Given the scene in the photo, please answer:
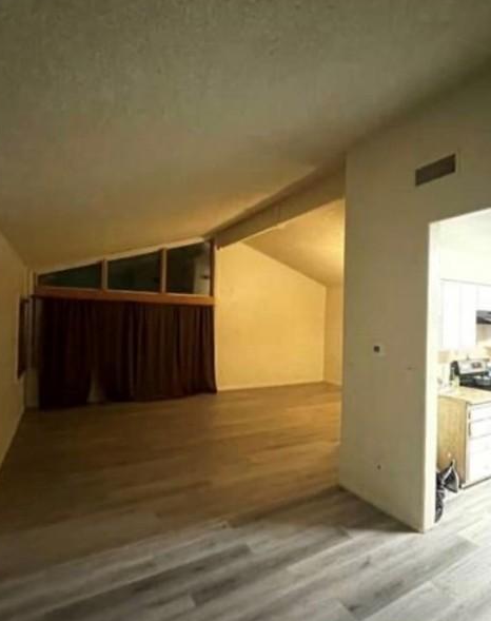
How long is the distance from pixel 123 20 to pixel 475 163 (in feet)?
7.04

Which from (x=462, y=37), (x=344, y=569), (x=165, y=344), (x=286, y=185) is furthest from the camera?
(x=165, y=344)

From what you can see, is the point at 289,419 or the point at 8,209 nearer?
the point at 8,209

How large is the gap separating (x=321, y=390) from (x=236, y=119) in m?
6.55

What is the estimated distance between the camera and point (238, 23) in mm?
1280

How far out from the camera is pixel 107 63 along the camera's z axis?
4.47 ft

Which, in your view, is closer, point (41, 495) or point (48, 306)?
point (41, 495)

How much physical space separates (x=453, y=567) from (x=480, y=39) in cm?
301

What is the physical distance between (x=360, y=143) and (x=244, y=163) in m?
1.04

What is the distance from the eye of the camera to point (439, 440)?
3.64m

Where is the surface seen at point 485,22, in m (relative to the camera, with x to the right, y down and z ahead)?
(1.12, -1.34, 1.61)

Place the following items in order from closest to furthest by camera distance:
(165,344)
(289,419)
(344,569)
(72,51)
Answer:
(72,51) → (344,569) → (289,419) → (165,344)

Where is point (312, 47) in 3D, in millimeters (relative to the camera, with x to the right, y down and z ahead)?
(284, -1106, 1512)

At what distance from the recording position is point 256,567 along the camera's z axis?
2.37 metres

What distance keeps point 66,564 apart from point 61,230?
9.69 ft

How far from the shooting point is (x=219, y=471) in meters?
3.81

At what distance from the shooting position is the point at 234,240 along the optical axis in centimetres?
664

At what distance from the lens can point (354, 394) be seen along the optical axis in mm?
3288

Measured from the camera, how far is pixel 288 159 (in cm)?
313

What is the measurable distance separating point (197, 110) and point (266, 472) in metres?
3.24

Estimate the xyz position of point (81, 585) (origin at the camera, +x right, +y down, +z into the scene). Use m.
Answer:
(-0.92, 1.55, 2.27)

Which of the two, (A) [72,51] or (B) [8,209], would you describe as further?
(B) [8,209]

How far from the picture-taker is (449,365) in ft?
13.7
